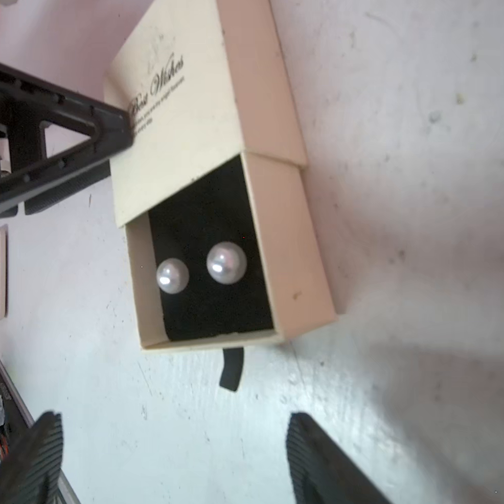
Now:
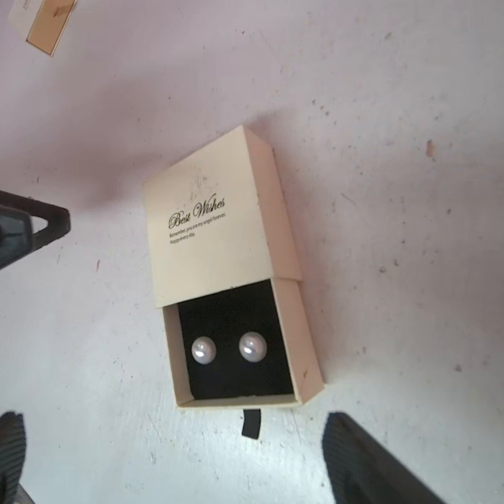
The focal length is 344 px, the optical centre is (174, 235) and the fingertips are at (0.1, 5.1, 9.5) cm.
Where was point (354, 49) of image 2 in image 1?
out of view
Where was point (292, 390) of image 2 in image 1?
[271, 319]
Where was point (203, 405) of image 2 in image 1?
[175, 346]
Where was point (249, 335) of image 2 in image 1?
[221, 246]
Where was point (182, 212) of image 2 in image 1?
[140, 95]
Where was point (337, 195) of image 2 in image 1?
[359, 17]
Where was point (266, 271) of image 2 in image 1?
[234, 144]
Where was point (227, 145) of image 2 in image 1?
out of view
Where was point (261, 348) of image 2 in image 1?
[236, 263]
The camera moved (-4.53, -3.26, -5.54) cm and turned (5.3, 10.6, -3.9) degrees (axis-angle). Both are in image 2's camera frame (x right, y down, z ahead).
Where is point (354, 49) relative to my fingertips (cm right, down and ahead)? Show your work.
Match in image 1: out of view, so can't triangulate
Depth: about 19.4 cm
Right of the camera: about 10.2 cm
Down from the camera: about -9.8 cm
Offset = (right, down, depth) - fingertips = (10.2, -9.8, 19.4) - (0.1, 5.1, 9.5) = (10.1, -14.9, 9.9) cm
Would the fingertips close on that exact spot? no
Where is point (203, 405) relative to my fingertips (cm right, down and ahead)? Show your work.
Match in image 1: (175, 346)
Lens distortion: small
Corrected for the turn = (175, 346) rotated by (-5.3, -10.6, 3.9) degrees = (100, 382)
Shift in x = 100 - 203 = -103 px
Pixels from centre = 100 - 174 = -74 px
Depth = (focal length * move right - pixels from centre * move ahead) / shift = (344 * (-4.53) - (-74) * (-5.54)) / (-103) = (-1558.32 - 409.96) / (-103) = -1968.28 / (-103) = 19.1 cm
Right of the camera: about 1.6 cm
Down from the camera: about 8.8 cm
Offset = (right, down, depth) - fingertips = (1.6, 8.8, 19.1) - (0.1, 5.1, 9.5) = (1.5, 3.7, 9.6) cm
Would the fingertips close on that exact spot? no
